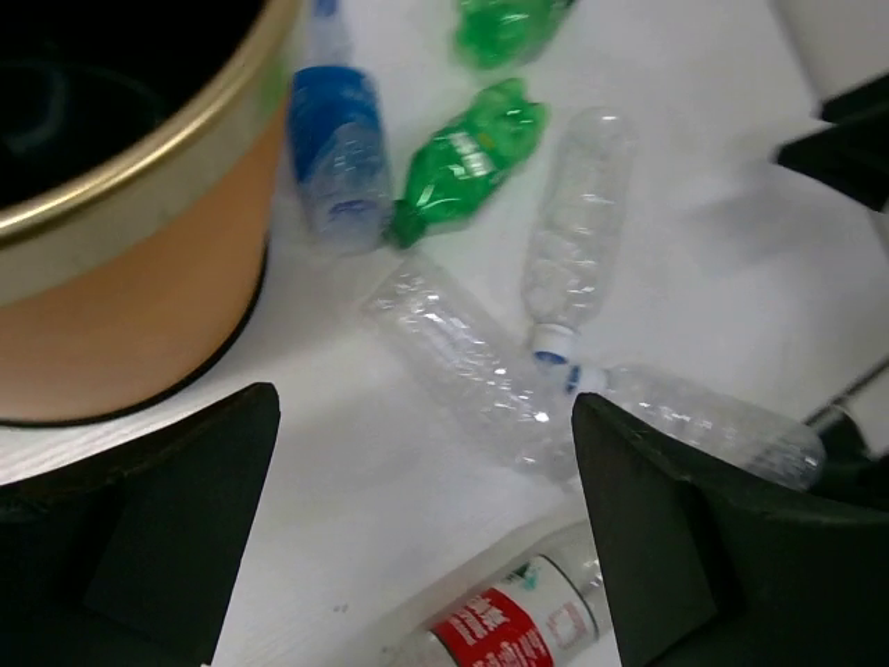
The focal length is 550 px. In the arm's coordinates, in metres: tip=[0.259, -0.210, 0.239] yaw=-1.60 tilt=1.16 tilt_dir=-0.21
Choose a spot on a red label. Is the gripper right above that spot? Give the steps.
Red label: pixel (492, 632)
Spot straight below the gripper: (302, 440)
Offset right in the picture ≈ 0.110 m
Offset up in the picture ≈ -0.113 m
Picture right, in the arm's axes = (cos(yaw), sin(yaw)) = (cos(-1.60), sin(-1.60)) = (-0.029, -1.000)
Picture up, in the arm's axes = (-sin(yaw), cos(yaw)) = (1.000, -0.029)
Move = offset right × picture right + offset up × picture up = 0.110 × (-0.029, -1.000) + (-0.113) × (1.000, -0.029) = (-0.116, -0.107) m
New position = tip + move = (0.259, -0.210) + (-0.116, -0.107) = (0.143, -0.317) m
Length of the move = √((-0.116)² + (-0.107)²) = 0.158 m
Lined up (within 0.02 m)? 0.158 ≥ 0.02, so no
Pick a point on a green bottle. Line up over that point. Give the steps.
Green bottle: pixel (470, 156)
Spot straight below the gripper: (302, 440)
Offset right in the picture ≈ 0.092 m
Offset up in the picture ≈ 0.194 m
Picture right, in the arm's axes = (cos(yaw), sin(yaw)) = (cos(-1.60), sin(-1.60)) = (-0.029, -1.000)
Picture up, in the arm's axes = (-sin(yaw), cos(yaw)) = (1.000, -0.029)
Move = offset right × picture right + offset up × picture up = 0.092 × (-0.029, -1.000) + 0.194 × (1.000, -0.029) = (0.191, -0.098) m
New position = tip + move = (0.259, -0.210) + (0.191, -0.098) = (0.450, -0.308) m
Length of the move = √(0.191² + (-0.098)²) = 0.215 m
Lined up before the move (within 0.02 m)? 0.215 ≥ 0.02, so no
